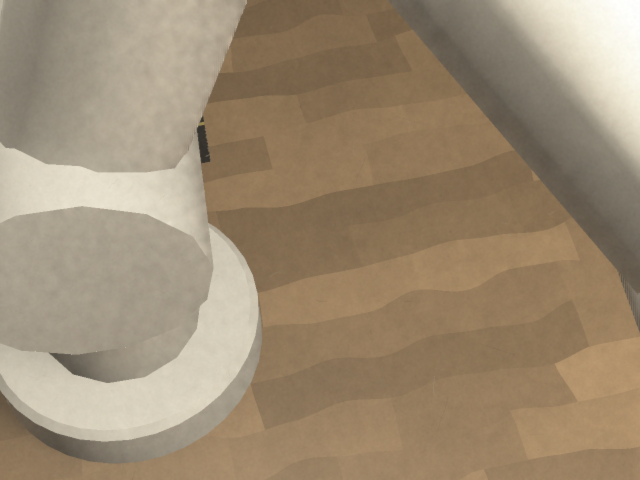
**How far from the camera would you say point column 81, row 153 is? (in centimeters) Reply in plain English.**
About 41.8 centimeters.

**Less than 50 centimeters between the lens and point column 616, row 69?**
yes

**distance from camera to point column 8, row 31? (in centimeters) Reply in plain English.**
Close to 40.1 centimeters.

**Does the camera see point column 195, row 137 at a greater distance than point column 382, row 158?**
no

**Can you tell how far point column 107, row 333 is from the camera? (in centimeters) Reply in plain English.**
48.9 centimeters or so.

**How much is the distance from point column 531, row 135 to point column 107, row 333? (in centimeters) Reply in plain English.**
Straight line: 26.2 centimeters.

